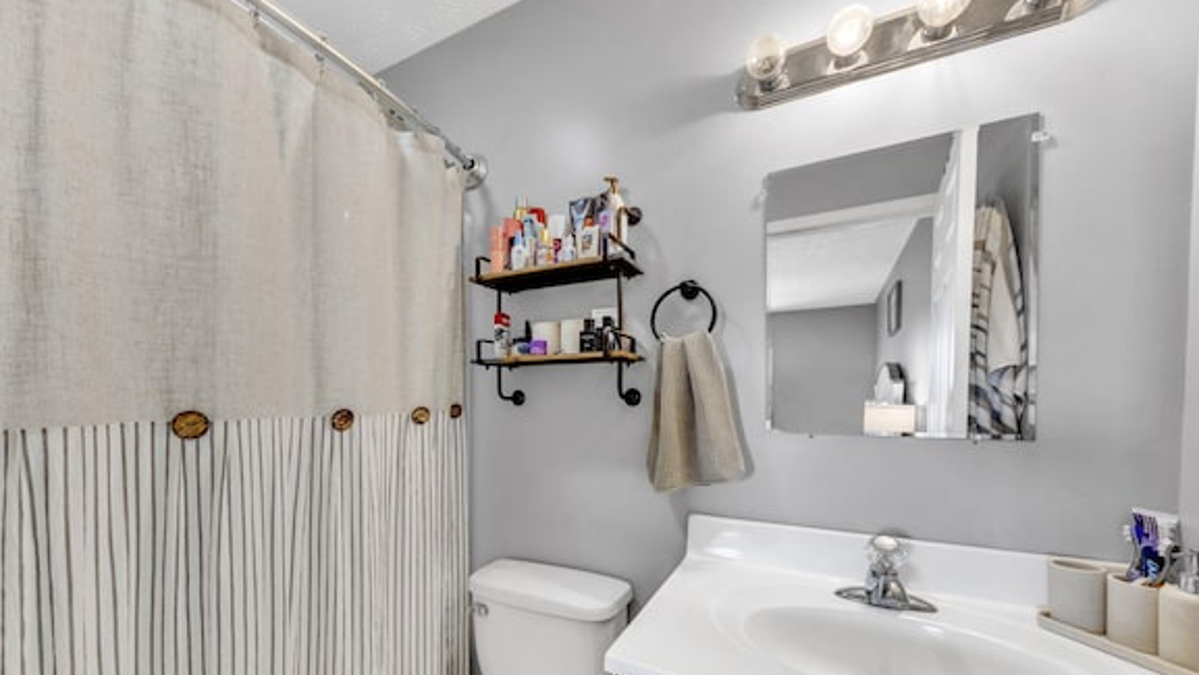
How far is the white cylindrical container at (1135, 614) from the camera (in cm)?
68.2
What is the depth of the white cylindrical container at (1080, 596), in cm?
74.2
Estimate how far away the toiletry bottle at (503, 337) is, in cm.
126.8
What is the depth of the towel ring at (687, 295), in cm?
110.5
